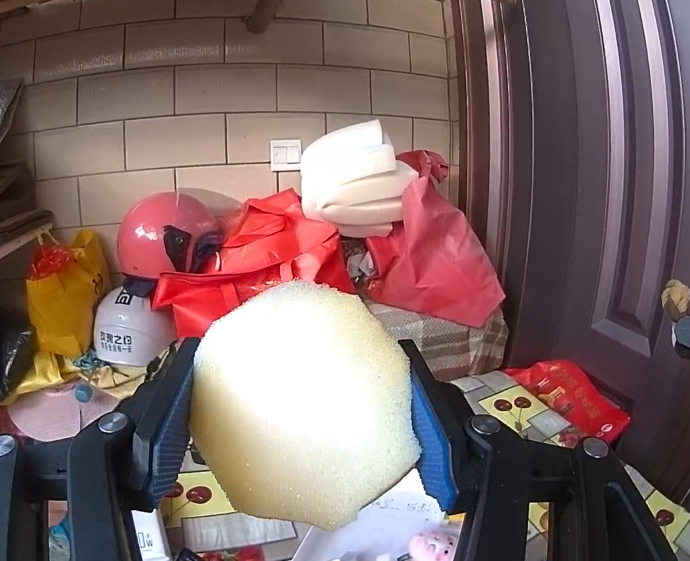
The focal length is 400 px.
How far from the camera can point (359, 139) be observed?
2.855ft

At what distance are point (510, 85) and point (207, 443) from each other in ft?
3.338

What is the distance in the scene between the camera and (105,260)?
91.9 cm

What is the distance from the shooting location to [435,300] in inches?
33.60

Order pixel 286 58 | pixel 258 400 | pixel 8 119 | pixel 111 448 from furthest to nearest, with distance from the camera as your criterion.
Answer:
pixel 286 58 > pixel 8 119 > pixel 258 400 > pixel 111 448

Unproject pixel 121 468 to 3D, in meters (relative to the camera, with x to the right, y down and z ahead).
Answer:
(-0.043, 0.038, 0.063)

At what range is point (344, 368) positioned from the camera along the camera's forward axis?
0.102m

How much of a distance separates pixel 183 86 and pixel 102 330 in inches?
25.11

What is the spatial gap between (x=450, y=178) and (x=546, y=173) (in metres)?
0.328

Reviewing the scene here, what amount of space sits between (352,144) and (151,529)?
83.0 centimetres

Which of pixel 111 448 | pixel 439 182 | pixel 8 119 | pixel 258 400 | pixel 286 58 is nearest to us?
pixel 111 448

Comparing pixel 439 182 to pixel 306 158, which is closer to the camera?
pixel 306 158

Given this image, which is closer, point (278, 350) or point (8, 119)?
point (278, 350)

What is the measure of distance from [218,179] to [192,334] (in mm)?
448

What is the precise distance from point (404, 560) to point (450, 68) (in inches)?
48.65

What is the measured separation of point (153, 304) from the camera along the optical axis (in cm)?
72.6

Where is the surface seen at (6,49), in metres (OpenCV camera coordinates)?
(-0.909, -0.628, 0.635)

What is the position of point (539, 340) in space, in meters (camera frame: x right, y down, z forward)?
(0.541, 0.170, 0.995)

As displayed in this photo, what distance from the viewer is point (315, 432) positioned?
0.302 feet

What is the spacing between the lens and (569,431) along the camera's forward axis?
0.639 meters

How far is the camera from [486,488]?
0.205 ft

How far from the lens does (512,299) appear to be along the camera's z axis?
3.156 ft

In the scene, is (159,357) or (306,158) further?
(306,158)
